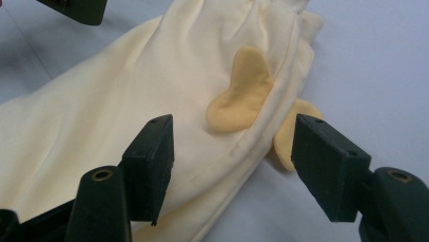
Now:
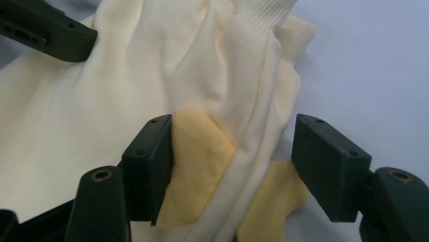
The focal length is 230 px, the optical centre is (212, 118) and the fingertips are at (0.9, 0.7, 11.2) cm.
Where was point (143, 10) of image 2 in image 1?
[204, 4]
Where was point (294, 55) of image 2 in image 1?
[309, 37]
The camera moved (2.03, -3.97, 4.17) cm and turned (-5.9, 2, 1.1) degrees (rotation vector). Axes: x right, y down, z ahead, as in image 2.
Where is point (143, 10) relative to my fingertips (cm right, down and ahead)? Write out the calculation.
Same point in image 1: (204, 4)
Lens distortion: small
With the camera's turn undone = (204, 4) rotated by (5.9, -2, -1.1) degrees = (193, -27)
Shift in x = 193 - 143 = 50 px
Pixels from centre = 193 - 212 = -19 px
Depth = (focal length × move right - pixels from centre × move ahead) / shift = (230 × 2.03 - (-19) × 4.17) / 50 = (466.9 - (-79.23)) / 50 = 546.13 / 50 = 10.9 cm
Right of the camera = (x - centre x) × depth / focal length = (143 - 212) × 10.9 / 230 = -3.3 cm
Down from the camera = (y - centre y) × depth / focal length = (10 - 118) × 10.9 / 230 = -5.1 cm
Offset = (right, down, depth) - fingertips = (-3.3, -5.1, 10.9) - (0.9, 0.7, 11.2) = (-4.2, -5.8, -0.3) cm
Is that point where the fingertips would close? no
